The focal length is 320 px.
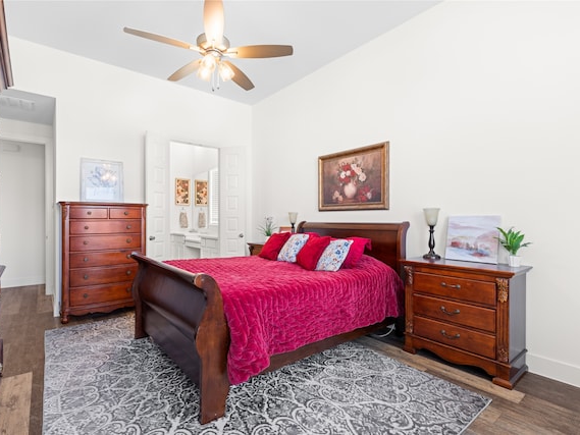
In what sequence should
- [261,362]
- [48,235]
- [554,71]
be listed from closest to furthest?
1. [261,362]
2. [554,71]
3. [48,235]

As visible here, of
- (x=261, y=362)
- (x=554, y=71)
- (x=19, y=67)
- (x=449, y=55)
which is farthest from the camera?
(x=19, y=67)

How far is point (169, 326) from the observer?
2417mm

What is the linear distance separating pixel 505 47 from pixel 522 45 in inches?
4.9

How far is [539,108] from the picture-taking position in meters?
2.58

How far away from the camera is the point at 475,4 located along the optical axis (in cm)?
292

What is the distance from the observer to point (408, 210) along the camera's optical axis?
344 centimetres

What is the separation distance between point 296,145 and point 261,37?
5.24 feet

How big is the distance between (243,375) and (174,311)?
2.37 ft

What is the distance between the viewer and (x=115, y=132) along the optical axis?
4414mm

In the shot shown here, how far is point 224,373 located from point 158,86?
4379 millimetres

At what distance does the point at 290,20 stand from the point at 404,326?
337 cm

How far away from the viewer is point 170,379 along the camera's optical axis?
2.30 m

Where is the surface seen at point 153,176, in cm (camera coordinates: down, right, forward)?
(-58, -196, 454)

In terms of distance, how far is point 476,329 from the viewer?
2437mm

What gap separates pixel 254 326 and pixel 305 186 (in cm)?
298

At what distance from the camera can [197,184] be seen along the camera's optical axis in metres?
6.90

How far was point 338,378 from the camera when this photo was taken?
2.39 m

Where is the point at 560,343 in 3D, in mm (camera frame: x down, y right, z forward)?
(949, 2023, 2471)

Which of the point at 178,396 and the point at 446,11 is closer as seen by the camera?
the point at 178,396

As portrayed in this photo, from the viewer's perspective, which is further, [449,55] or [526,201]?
[449,55]

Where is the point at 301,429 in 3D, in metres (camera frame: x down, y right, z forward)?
(1.18, 0.06, 1.79)
